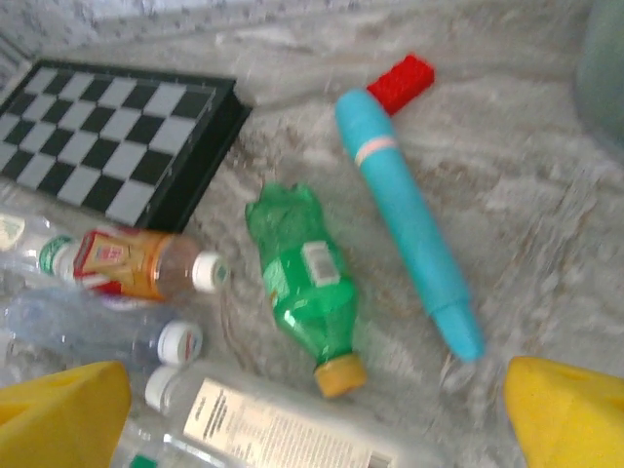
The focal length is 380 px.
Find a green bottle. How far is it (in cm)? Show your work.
Position in the image: (307, 278)
Edge pixels: (276, 184), (345, 391)
Span in the image = sqrt((345 - 276)^2 + (391 - 184)^2) = 218 px
Physical span: about 15.5 cm
Depth = focal length * physical span / span in the image = 380 * 15.5 / 218 = 27.0 cm
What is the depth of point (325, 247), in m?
0.264
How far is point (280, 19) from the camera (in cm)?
48.0
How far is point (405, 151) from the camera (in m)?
0.339
